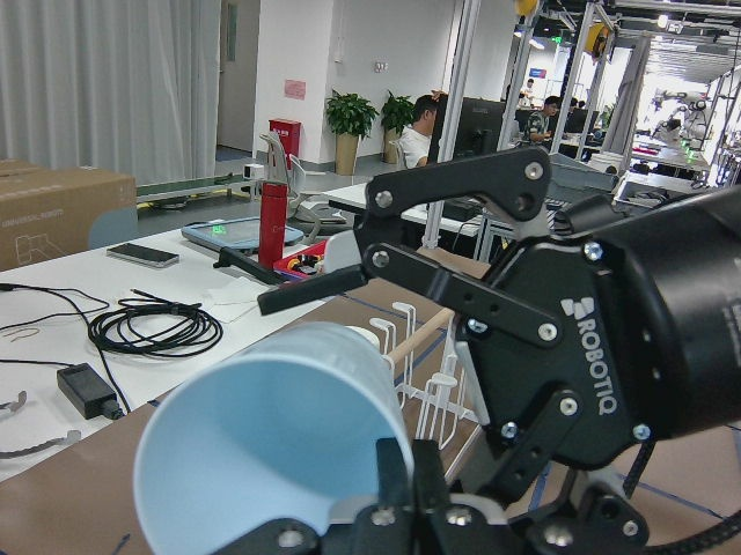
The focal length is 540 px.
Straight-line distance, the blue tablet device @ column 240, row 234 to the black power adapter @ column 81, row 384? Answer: 0.79 m.
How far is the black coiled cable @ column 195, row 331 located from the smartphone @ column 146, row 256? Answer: 0.41 m.
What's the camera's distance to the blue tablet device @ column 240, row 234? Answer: 1.52 m.
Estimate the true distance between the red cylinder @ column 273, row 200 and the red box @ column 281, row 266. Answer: 0.16 m.
